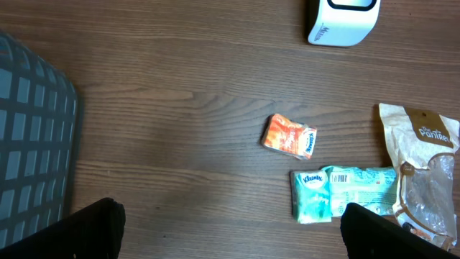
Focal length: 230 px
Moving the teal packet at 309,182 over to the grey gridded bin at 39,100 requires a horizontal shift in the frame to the left.
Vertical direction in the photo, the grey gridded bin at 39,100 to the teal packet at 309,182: down.
